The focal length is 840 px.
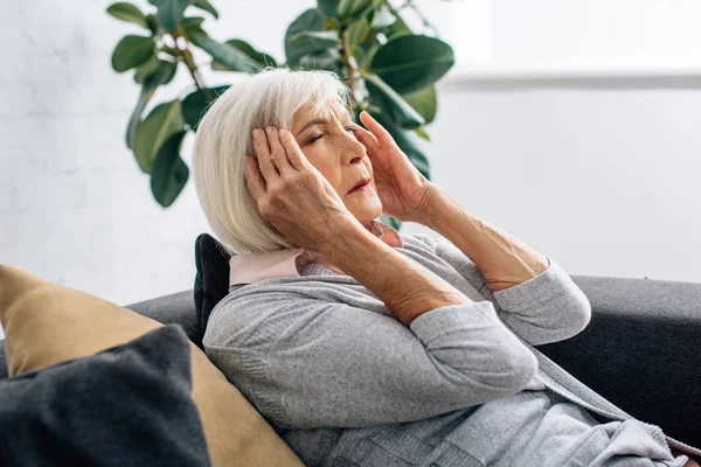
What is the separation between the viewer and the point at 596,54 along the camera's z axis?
3.21 meters

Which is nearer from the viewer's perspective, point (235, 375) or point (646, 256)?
point (235, 375)

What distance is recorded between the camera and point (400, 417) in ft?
3.81

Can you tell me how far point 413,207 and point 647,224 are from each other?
1669 mm

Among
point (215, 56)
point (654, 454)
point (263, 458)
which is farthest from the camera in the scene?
point (215, 56)

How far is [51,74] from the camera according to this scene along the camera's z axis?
237cm

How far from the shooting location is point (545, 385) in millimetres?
1411

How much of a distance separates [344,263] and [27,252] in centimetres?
143

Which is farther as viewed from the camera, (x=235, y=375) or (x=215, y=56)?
(x=215, y=56)

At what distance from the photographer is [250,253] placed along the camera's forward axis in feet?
4.58

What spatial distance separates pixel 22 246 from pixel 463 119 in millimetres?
1791

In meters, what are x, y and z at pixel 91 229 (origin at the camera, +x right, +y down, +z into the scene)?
(-0.78, -0.01, 2.52)

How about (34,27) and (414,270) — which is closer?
(414,270)

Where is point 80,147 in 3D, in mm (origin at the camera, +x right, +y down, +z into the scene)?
(-797, -253, 2467)

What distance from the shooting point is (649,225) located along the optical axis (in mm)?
2992

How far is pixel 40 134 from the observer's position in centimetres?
235

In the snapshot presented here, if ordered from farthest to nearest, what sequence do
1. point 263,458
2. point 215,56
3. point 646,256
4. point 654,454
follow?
point 646,256 → point 215,56 → point 654,454 → point 263,458

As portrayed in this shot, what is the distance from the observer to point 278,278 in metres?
1.32

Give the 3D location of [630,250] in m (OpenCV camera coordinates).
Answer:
(1.02, 0.06, 3.06)

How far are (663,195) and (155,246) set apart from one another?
176 centimetres

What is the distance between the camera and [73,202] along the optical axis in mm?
2461

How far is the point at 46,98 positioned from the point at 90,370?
1795 mm

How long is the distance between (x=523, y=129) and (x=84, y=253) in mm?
1686
